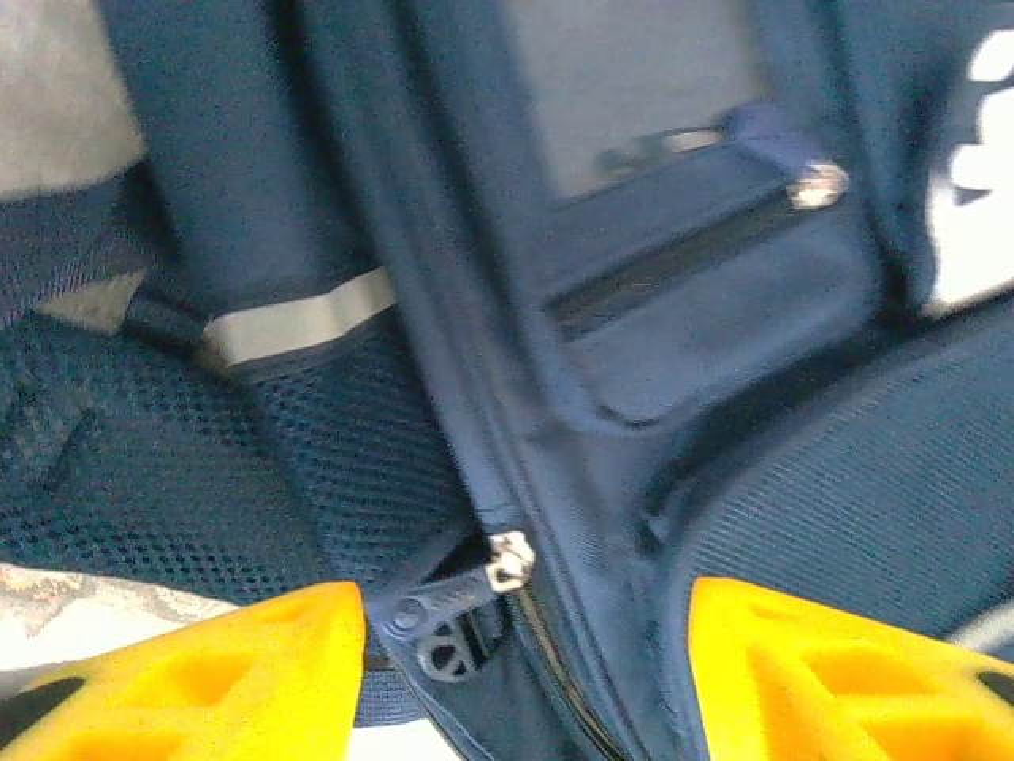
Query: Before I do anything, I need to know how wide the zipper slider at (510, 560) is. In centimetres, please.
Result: 1.2 cm
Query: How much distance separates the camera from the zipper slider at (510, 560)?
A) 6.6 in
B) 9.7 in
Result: A)
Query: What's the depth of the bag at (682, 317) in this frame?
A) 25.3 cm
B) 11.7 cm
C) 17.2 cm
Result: C)
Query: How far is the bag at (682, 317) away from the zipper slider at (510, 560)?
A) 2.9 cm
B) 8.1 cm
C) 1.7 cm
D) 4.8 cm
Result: B)
